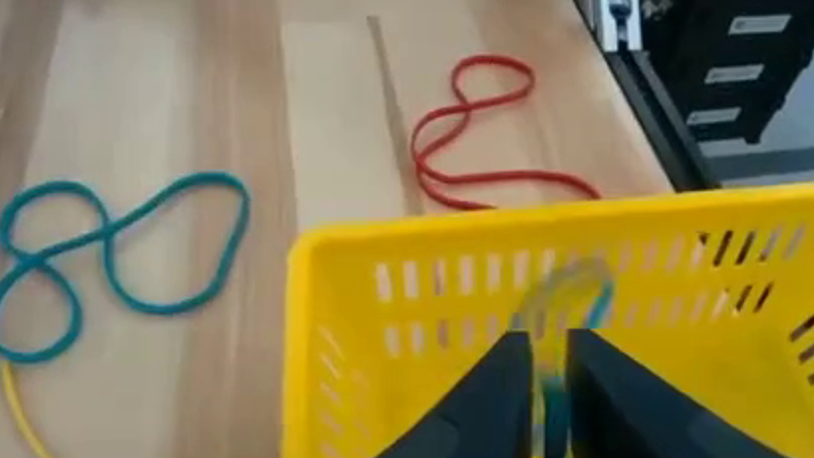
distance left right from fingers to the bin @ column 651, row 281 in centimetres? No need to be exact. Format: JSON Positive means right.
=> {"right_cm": 3}
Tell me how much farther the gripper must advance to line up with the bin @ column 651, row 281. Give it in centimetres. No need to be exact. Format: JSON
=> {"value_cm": 7}
